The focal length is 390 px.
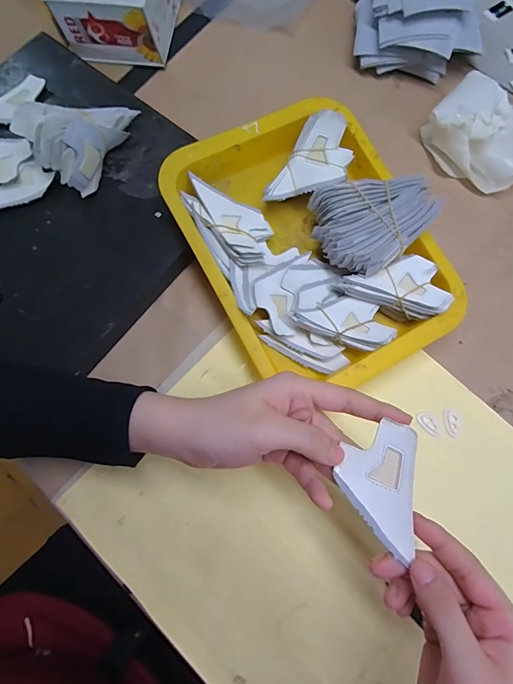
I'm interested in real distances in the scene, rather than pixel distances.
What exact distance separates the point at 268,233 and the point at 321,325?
0.338ft

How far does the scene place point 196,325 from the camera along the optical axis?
37.5 centimetres

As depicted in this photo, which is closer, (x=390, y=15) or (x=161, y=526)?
(x=161, y=526)

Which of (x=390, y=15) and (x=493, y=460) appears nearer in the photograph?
(x=493, y=460)

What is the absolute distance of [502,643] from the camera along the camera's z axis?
0.683ft

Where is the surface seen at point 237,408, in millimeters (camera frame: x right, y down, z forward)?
(-11, 41, 246)

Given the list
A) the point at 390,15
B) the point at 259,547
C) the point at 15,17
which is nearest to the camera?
the point at 259,547

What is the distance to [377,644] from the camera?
11.96 inches

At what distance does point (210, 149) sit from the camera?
345 millimetres

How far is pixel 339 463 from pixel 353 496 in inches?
0.85

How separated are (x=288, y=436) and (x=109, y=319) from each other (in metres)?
0.205

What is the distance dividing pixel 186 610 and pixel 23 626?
20.5cm

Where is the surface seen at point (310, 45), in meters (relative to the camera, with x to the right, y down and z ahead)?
(0.063, -0.348, 0.437)

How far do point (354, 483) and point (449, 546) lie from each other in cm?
6.6

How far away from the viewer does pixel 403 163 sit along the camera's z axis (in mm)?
398

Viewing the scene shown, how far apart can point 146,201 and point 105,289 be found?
96 millimetres

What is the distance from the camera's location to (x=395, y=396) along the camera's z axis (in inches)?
13.69

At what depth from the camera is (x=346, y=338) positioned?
33.1cm

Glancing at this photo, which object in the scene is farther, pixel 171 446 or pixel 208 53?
pixel 208 53

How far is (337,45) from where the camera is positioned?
43.4 cm

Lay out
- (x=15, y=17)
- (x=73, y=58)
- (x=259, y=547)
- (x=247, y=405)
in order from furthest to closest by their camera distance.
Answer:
(x=15, y=17)
(x=73, y=58)
(x=259, y=547)
(x=247, y=405)

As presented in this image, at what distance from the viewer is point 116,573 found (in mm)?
327

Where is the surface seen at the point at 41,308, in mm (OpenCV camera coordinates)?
(-190, -31, 362)
